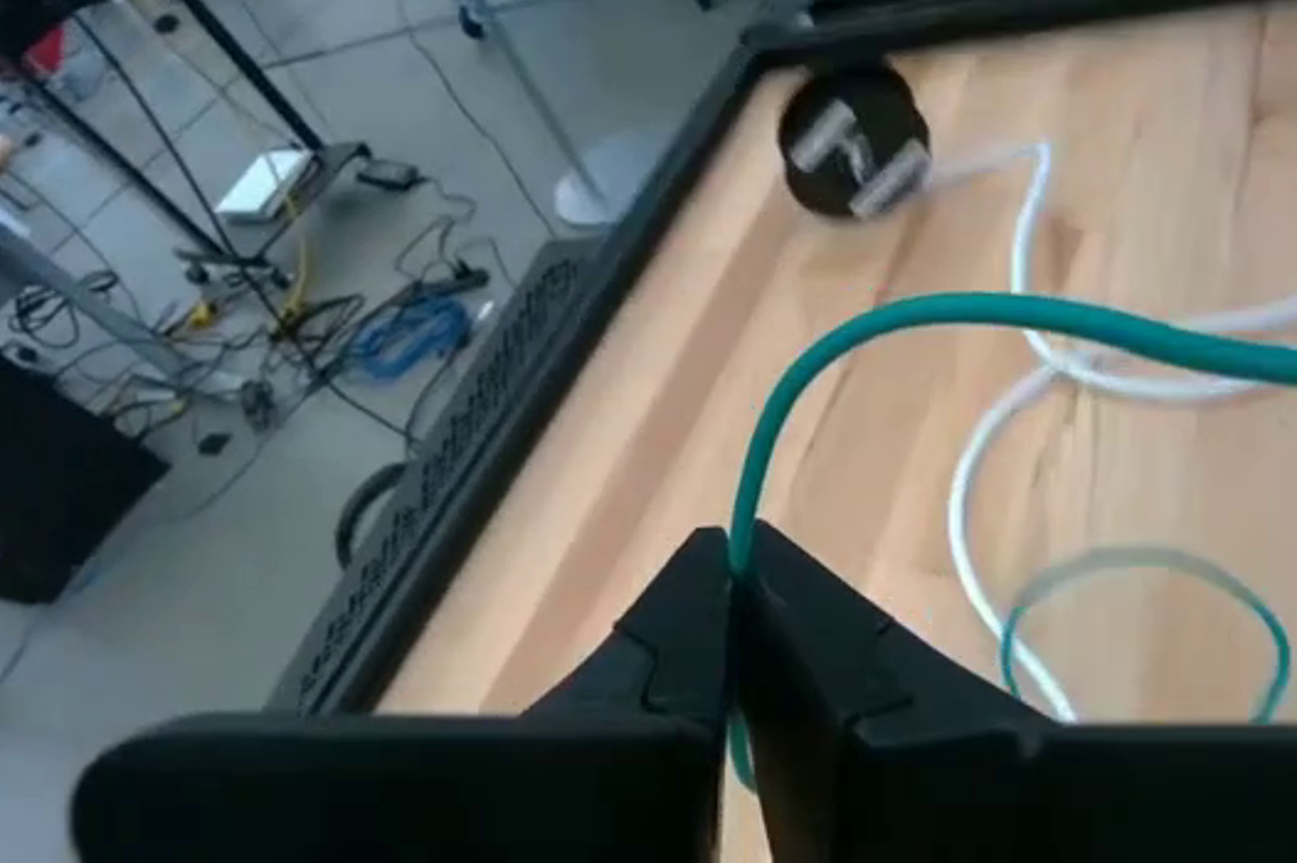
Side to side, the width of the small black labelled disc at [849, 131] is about 6.6 centimetres.
